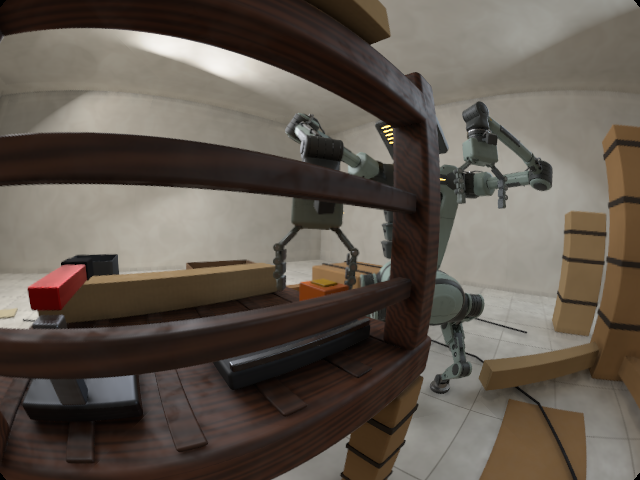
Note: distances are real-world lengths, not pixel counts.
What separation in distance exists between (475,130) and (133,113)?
391.1cm

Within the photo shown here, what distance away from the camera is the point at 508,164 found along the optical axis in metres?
2.227

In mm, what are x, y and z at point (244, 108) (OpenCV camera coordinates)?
(-1242, -2162, 3375)

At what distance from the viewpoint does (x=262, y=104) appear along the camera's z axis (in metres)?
3.280

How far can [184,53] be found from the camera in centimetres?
177.2

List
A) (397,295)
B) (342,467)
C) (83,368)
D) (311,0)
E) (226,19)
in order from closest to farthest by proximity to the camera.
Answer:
(83,368) < (226,19) < (311,0) < (397,295) < (342,467)

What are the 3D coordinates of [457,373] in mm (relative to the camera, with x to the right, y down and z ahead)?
(509, 494, 683)

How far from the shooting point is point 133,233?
2.585m

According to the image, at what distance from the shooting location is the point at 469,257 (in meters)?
2.699

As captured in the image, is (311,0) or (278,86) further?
(278,86)

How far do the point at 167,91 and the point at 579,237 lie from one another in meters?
4.808

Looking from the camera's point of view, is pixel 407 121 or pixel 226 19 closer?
pixel 226 19

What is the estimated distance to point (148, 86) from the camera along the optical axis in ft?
7.275

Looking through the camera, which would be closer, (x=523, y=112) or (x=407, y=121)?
(x=407, y=121)

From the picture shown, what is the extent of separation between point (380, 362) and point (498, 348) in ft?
4.468

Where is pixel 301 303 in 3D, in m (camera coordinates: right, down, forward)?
(-0.016, 0.056, 0.206)

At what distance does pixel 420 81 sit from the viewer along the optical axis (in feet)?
0.948

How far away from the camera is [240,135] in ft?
11.635

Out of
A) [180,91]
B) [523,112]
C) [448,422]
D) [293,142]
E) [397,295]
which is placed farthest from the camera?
[293,142]

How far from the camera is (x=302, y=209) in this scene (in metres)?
0.381

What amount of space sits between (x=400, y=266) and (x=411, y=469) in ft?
2.153

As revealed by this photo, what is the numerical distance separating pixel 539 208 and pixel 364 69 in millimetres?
3116

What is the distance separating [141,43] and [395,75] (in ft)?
9.668
